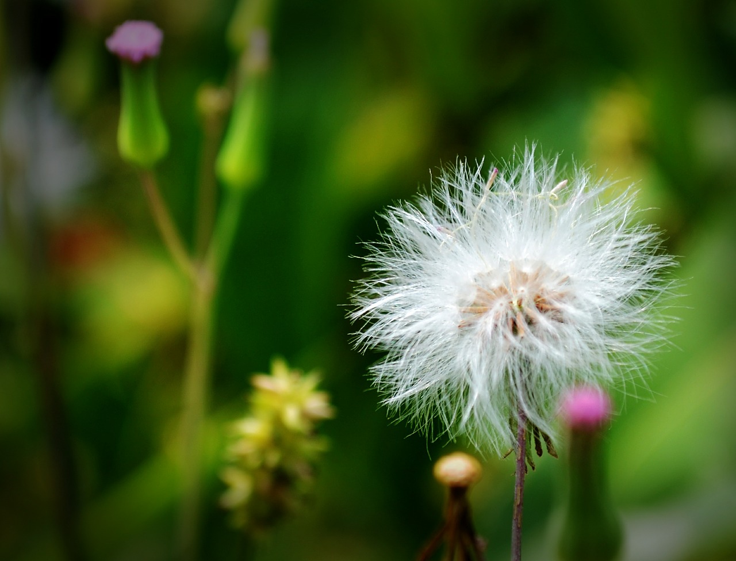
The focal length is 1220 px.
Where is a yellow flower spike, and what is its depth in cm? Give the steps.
Location: (275, 447)
Opposite edges: (249, 531), (299, 370)
Apparent span = √((299 - 249)² + (531 - 370)²) = 169 px
True span ≈ 1.5 cm
Depth = focal length · true span / apparent span = 1220 · 1.5 / 169 = 10.8 cm
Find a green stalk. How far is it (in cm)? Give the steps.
Location: (195, 411)
Opposite edges: (186, 557), (204, 274)
Apparent span = √((204 - 186)² + (557 - 274)²) = 284 px
True span ≈ 2.9 cm
Depth = focal length · true span / apparent span = 1220 · 2.9 / 284 = 12.5 cm
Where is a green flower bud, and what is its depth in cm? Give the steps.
Location: (246, 124)
Opposite edges: (236, 189), (262, 31)
Apparent span = √((262 - 236)² + (189 - 31)²) = 160 px
True span ≈ 1.7 cm
Depth = focal length · true span / apparent span = 1220 · 1.7 / 160 = 13.0 cm
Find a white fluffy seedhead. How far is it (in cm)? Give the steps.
Location: (508, 297)
Opposite edges: (371, 370), (654, 231)
Apparent span = √((654 - 371)² + (370 - 231)²) = 315 px
True span ≈ 2.4 cm
Depth = focal length · true span / apparent span = 1220 · 2.4 / 315 = 9.3 cm
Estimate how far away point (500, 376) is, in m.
0.087
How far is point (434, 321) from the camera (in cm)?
9.2
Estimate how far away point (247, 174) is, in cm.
12.8
